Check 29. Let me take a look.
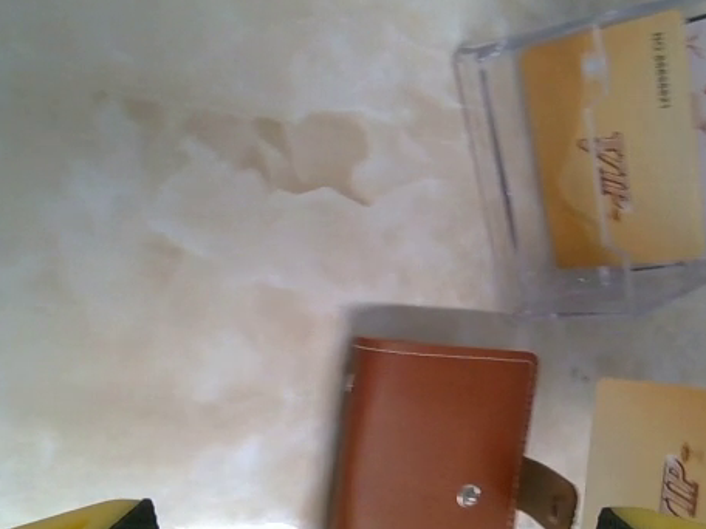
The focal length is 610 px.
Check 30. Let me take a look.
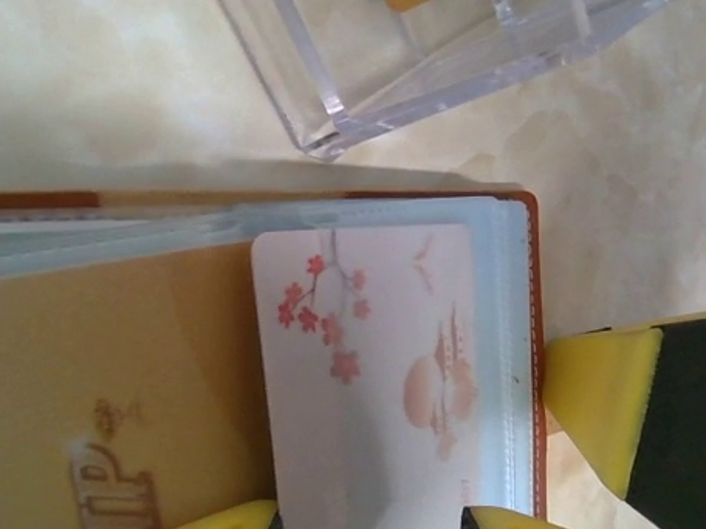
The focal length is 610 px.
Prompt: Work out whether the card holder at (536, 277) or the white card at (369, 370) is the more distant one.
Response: The card holder.

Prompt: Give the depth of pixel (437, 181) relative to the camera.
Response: Approx. 128 mm.

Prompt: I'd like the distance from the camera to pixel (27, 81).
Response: Approx. 80 mm.

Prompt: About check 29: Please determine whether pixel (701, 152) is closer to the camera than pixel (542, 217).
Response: Yes.

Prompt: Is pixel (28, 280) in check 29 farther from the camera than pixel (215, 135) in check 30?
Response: Yes.

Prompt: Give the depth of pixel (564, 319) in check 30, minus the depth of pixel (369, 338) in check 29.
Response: -36 mm.

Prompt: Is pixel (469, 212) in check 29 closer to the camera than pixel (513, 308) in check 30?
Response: No.

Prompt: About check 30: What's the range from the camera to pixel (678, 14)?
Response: Approx. 198 mm.

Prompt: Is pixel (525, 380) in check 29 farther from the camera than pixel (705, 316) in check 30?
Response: Yes.

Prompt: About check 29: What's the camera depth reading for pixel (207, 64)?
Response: Approx. 174 mm.

